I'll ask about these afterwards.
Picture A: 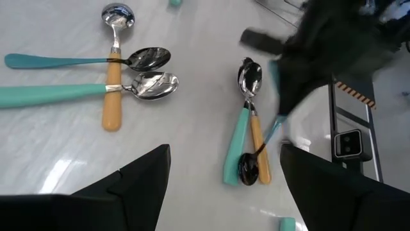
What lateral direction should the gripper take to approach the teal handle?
Left
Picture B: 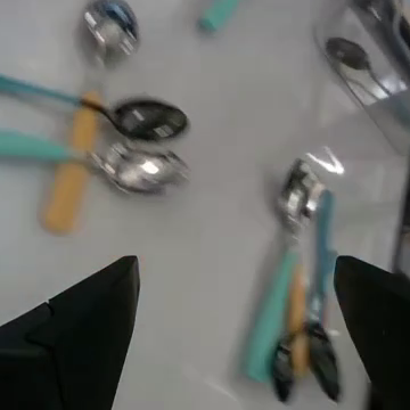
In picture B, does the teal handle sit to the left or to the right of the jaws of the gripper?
Right
